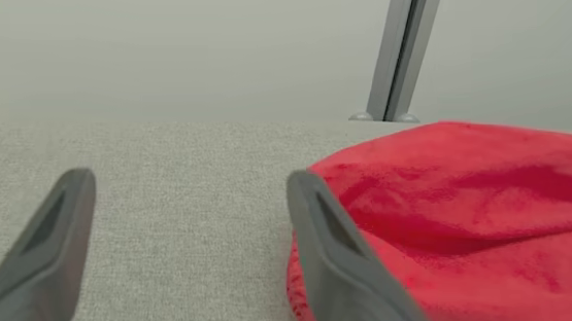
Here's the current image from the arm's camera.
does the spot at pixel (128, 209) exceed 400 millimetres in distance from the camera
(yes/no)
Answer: no
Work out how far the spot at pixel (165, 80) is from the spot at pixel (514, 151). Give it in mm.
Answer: approximately 557 millimetres
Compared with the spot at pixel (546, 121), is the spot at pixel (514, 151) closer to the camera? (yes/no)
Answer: yes
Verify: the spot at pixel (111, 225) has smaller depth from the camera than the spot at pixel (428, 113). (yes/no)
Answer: yes
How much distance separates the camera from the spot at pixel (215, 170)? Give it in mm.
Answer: approximately 356 millimetres
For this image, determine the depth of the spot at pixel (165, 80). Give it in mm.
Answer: approximately 718 millimetres
